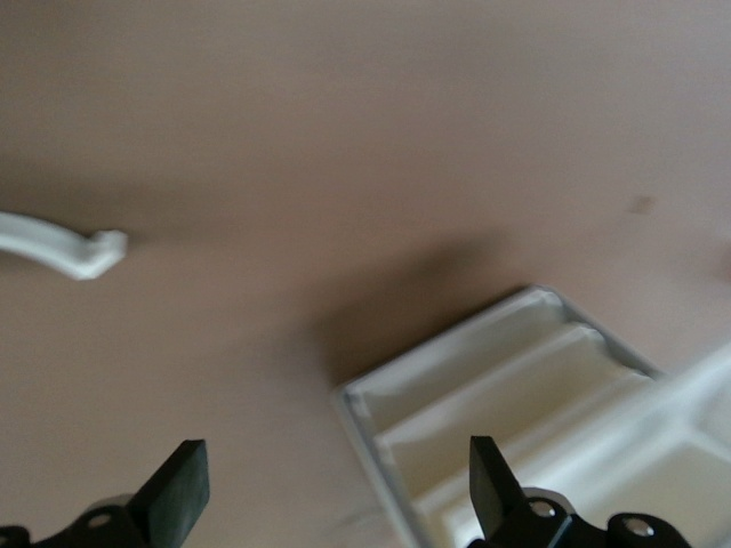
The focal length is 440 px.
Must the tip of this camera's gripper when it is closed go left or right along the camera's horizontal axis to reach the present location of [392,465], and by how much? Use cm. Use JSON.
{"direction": "right", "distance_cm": 3.2}

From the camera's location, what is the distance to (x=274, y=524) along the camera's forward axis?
22.34 inches

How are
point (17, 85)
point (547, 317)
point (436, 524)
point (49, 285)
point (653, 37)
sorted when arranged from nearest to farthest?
point (17, 85) → point (49, 285) → point (436, 524) → point (653, 37) → point (547, 317)

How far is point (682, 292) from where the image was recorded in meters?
0.77

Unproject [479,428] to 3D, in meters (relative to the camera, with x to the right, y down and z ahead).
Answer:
(0.108, 0.147, 0.434)

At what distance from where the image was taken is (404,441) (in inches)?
16.78

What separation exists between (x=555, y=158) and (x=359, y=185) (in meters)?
0.21

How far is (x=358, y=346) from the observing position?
44.7 centimetres

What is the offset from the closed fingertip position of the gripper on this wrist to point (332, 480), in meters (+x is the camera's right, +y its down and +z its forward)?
(-0.037, 0.199, 0.408)

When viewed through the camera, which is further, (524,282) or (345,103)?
(524,282)

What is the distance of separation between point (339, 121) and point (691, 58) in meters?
0.38

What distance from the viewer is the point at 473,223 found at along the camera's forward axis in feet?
1.39

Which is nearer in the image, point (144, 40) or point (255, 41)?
point (144, 40)

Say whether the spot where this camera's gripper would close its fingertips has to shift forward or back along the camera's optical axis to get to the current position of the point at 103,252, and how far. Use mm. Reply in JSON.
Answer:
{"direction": "forward", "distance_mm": 99}

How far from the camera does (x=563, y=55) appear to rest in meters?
0.36

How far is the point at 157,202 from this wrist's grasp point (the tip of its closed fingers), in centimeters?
20.4

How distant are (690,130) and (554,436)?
39.1cm

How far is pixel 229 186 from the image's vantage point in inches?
11.68

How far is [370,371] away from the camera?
47.3 centimetres

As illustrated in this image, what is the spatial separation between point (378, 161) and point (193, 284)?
166mm

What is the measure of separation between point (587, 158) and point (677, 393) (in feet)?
0.79

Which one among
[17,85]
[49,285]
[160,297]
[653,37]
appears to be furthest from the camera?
[653,37]

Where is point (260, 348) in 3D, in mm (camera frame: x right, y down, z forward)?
(-95, 62, 390)

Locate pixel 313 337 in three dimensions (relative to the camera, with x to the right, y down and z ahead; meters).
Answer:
(-0.052, 0.054, 0.411)

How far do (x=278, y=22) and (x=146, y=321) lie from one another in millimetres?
222

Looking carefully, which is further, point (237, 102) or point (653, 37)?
point (653, 37)

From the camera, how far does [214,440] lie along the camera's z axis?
427 mm
